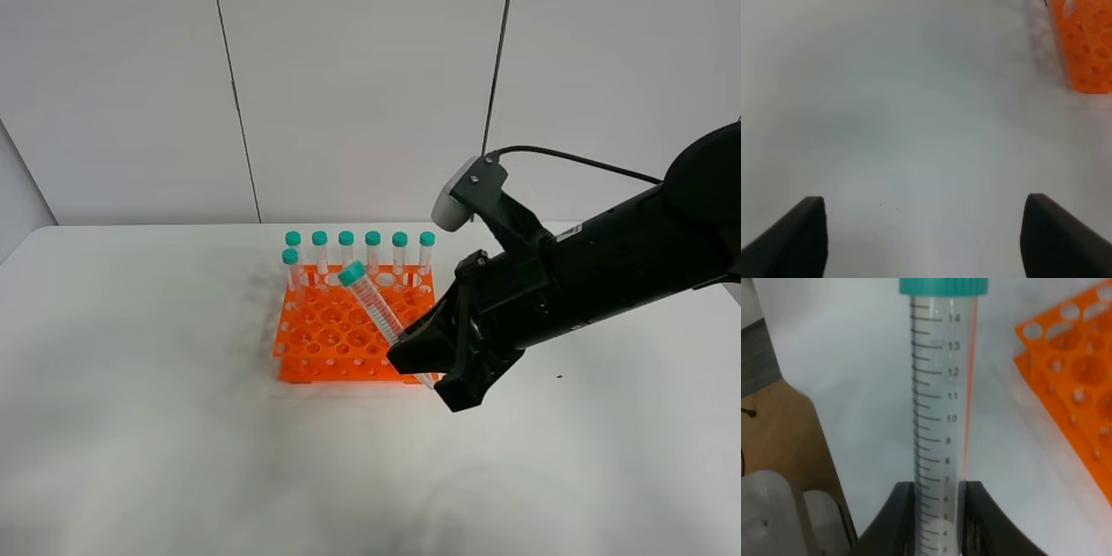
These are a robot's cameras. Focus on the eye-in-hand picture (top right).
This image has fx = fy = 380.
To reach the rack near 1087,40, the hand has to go right.
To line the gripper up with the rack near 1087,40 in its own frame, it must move 0.1 inches up.
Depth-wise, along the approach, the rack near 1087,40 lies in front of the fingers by 12.5 inches.
